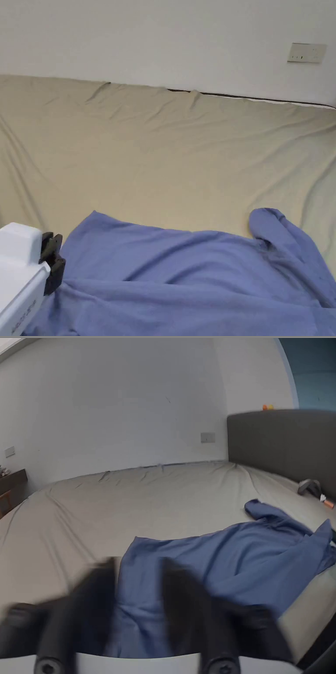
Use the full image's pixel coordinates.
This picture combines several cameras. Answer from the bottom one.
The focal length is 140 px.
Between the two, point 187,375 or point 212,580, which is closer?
point 212,580

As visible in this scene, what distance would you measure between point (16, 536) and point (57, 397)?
1.309m

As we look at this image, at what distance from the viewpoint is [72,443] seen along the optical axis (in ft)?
3.443

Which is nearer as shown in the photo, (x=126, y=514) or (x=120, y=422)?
(x=126, y=514)

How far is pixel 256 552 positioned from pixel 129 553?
1.086 feet

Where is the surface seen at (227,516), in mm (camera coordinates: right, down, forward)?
(220, 41, 516)

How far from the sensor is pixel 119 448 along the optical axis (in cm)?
120.5

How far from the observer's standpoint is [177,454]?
1375 mm

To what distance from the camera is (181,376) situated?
104.2cm

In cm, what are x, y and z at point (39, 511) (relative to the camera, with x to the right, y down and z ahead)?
(-70.9, 4.2, 58.5)

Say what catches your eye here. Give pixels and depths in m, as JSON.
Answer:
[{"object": "shirt", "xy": [237, 564], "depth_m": 0.310}]

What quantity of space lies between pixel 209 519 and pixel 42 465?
1562mm

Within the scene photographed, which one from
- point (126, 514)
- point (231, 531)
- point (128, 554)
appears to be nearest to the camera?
point (128, 554)

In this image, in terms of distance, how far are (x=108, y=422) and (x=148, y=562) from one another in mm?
1254

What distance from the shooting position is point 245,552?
1.107ft

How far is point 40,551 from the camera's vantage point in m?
0.327

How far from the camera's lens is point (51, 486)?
3.332ft

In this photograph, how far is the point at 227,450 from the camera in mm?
1499
